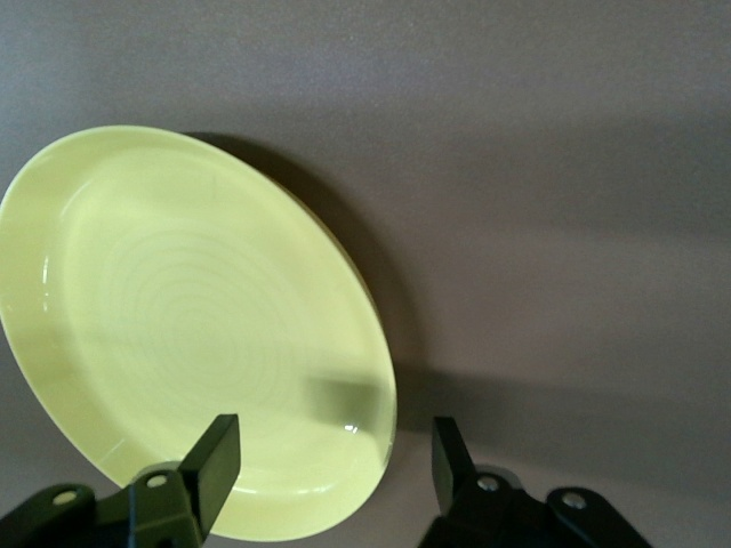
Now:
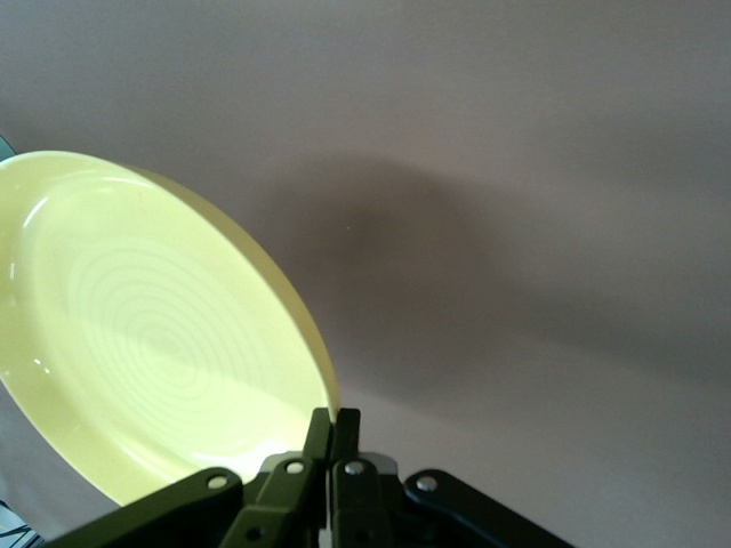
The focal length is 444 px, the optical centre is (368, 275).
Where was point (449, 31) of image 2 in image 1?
[136, 44]
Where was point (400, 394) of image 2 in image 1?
out of view
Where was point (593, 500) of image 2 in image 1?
out of view
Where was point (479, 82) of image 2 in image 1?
[196, 109]
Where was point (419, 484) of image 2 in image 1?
on the gripper
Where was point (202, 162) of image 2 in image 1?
out of view
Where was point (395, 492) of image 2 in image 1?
on the gripper
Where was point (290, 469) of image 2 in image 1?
on the gripper
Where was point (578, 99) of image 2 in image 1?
[335, 102]
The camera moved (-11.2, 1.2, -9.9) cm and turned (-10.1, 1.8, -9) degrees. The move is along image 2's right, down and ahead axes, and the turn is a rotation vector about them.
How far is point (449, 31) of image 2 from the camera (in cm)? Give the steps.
In image 1: (136, 44)
Lens distortion: small
Without the rotation = (136, 44) rotated by (10.1, -1.8, 9) degrees = (138, -114)
Disparity in x = 138 - 449 = -311 px
Pixels from centre = 138 - 368 = -230 px
Depth = (focal length × move right - pixels from centre × move ahead) / disparity = (444 × (-11.2) - (-230) × (-9.9)) / (-311) = (-4972.8 - 2277) / (-311) = -7249.8 / (-311) = 23.3 cm
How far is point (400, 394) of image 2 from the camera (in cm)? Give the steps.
In image 1: out of view, so can't triangulate
Depth by eye ≈ 35.8 cm
